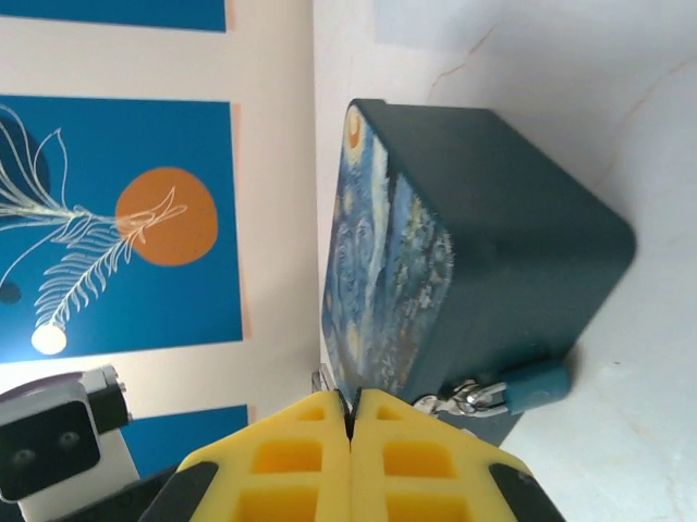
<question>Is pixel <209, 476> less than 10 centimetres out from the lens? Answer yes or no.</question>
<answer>yes</answer>
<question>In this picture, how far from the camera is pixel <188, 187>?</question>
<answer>70.7 centimetres, roughly.</answer>
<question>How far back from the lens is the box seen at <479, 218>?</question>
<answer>Its depth is about 13.8 centimetres.</answer>
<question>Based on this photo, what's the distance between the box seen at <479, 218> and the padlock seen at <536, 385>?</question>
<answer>About 8.4 centimetres apart.</answer>
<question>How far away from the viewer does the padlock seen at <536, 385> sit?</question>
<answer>The padlock seen at <536, 385> sits about 17.6 centimetres away.</answer>
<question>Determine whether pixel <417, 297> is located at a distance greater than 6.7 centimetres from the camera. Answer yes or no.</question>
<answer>yes</answer>
